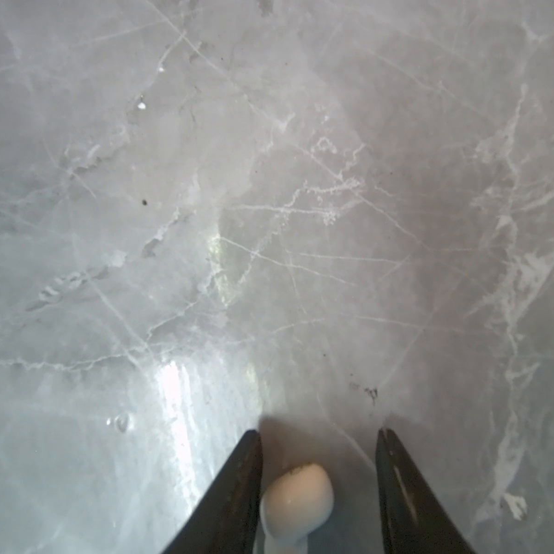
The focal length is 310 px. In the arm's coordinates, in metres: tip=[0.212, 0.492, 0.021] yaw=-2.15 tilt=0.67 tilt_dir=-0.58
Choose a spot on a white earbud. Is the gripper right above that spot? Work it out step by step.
White earbud: at (297, 494)
Spot straight below the gripper: (316, 440)
Offset right in the picture ≈ -0.005 m
Offset up in the picture ≈ -0.010 m
Picture right, in the arm's axes = (cos(yaw), sin(yaw)) = (cos(-2.15), sin(-2.15)) = (-0.547, -0.837)
Picture up, in the arm's axes = (-sin(yaw), cos(yaw)) = (0.837, -0.547)
Move = offset right × picture right + offset up × picture up = -0.005 × (-0.547, -0.837) + (-0.010) × (0.837, -0.547) = (-0.006, 0.010) m
Target = tip + move = (0.212, 0.492) + (-0.006, 0.010) = (0.206, 0.502) m
Distance to move = √((-0.006)² + 0.010²) = 0.012 m
Lined up (within 0.02 m)? 0.012 < 0.02, so yes
